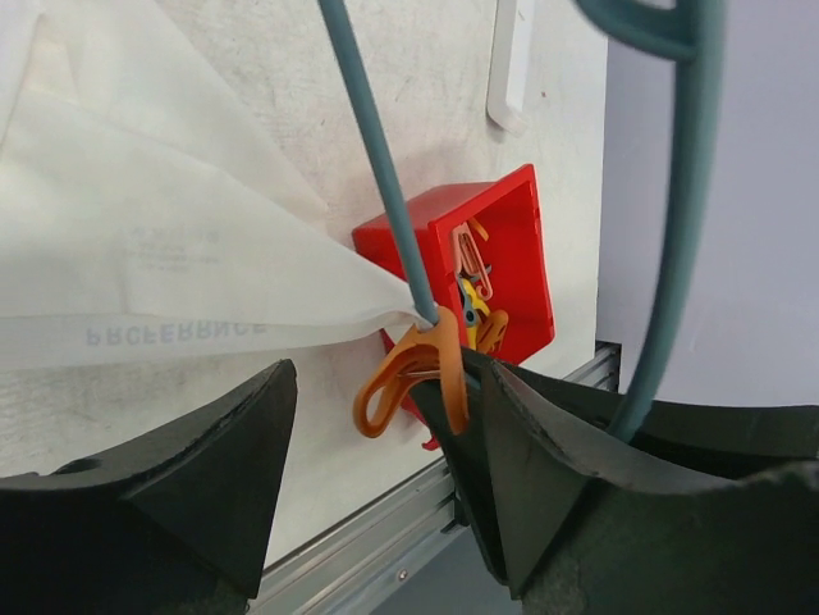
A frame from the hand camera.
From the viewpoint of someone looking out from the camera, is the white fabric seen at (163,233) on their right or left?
Left.

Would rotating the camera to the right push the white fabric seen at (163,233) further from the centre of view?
Yes.

